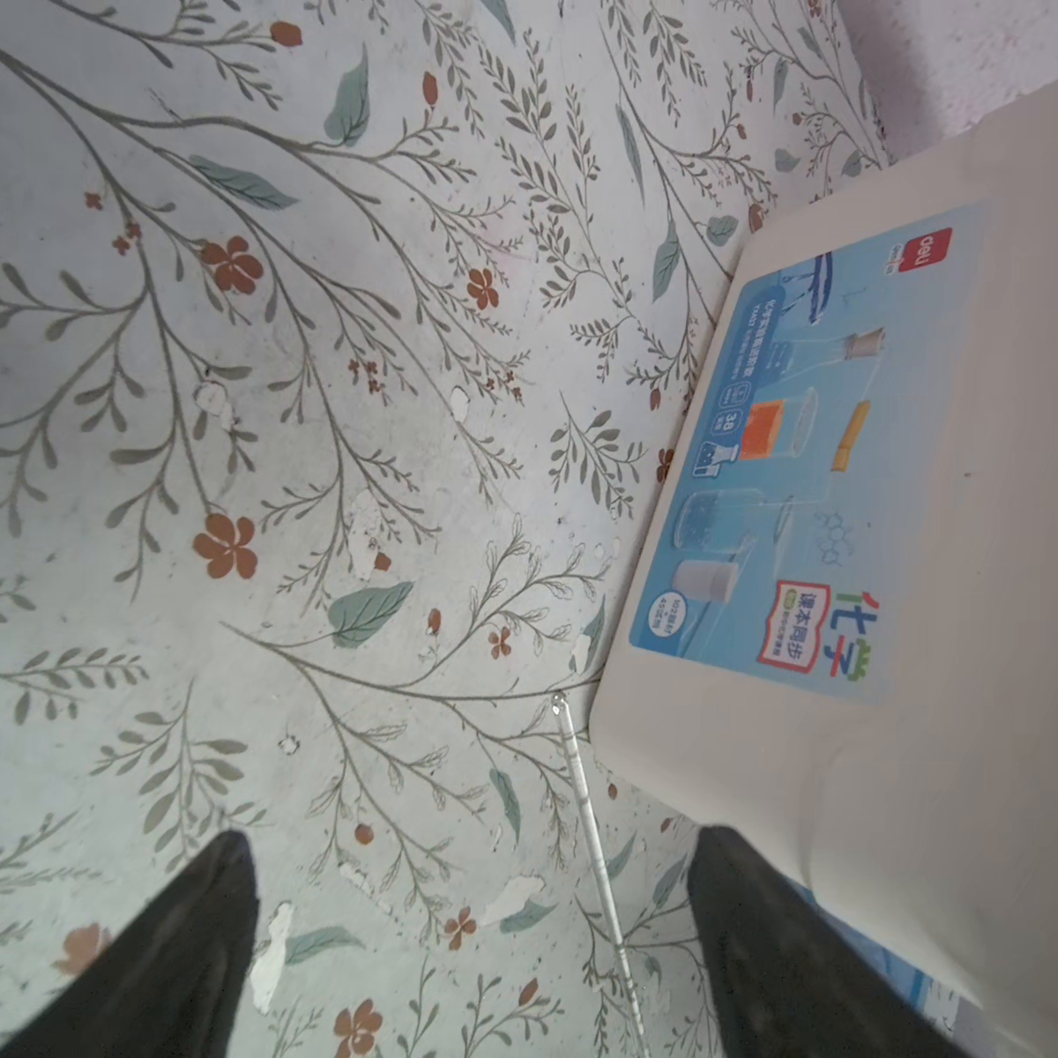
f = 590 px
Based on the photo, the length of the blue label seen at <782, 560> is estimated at one hundred seventy-nine millimetres.
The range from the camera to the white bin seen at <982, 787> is one hundred forty-six millimetres.
